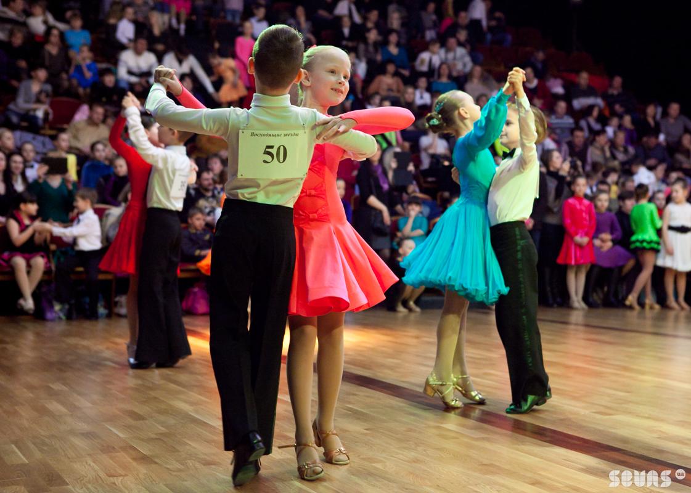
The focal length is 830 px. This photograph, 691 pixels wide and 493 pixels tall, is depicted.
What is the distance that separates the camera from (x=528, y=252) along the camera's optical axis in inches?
152

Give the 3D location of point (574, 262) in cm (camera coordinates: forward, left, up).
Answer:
(927, -255, -18)

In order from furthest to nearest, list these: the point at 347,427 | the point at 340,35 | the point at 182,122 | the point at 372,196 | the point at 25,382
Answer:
1. the point at 340,35
2. the point at 372,196
3. the point at 25,382
4. the point at 347,427
5. the point at 182,122

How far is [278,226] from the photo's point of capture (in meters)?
2.63

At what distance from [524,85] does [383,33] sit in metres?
2.31

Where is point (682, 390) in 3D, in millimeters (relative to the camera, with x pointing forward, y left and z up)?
(4426, -1795, -766)

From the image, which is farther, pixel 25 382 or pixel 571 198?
pixel 571 198

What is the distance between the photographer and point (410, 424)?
11.6 feet

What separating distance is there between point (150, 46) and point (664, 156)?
24.0ft

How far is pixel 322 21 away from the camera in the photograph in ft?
39.7

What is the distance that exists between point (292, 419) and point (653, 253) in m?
7.15

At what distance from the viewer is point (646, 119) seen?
509 inches

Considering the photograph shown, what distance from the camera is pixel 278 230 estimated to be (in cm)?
262

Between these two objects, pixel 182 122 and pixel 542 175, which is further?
pixel 542 175

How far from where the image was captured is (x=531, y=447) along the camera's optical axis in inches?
126

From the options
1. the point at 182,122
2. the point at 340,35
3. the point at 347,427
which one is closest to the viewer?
the point at 182,122

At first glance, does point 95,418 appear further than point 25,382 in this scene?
No

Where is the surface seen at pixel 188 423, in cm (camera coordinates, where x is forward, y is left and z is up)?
(350, 66, -74)

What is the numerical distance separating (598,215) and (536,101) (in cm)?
318

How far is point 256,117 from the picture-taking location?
103 inches

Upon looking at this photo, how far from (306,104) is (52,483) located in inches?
59.5

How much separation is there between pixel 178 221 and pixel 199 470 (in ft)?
8.12

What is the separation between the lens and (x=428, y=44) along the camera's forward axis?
13109 mm
